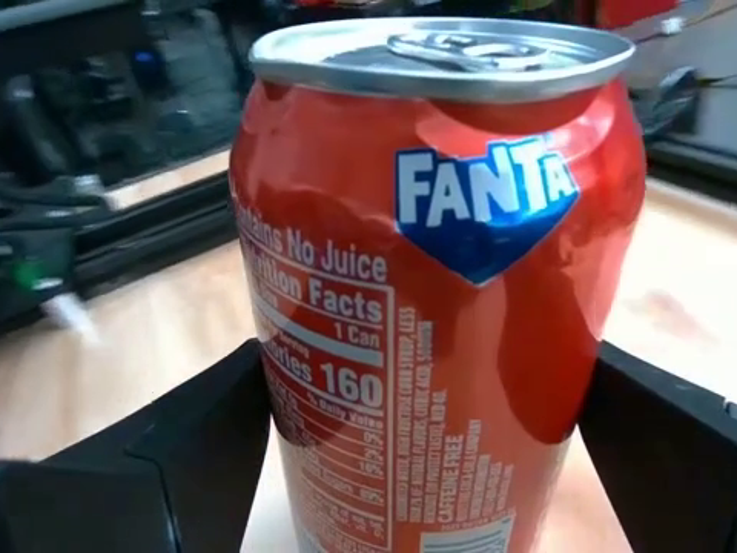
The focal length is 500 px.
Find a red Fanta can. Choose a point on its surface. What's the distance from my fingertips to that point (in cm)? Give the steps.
Where the fingertips would meet: pixel (432, 361), depth ≈ 10.9 cm
Red Fanta can: pixel (438, 154), depth ≈ 5.8 cm
Ahead = object depth - fingertip depth = 5.8 - 10.9 = -5.1 cm
Right of the fingertips ≈ -0.4 cm
Down from the fingertips ≈ -3.3 cm
Total distance = √(ahead² + right² + down²) = √((-5.1)² + (-0.4)² + (-3.3)²) = 6.1 cm
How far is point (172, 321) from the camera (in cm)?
23.0
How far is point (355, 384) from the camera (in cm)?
7.2
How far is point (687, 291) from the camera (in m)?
0.183
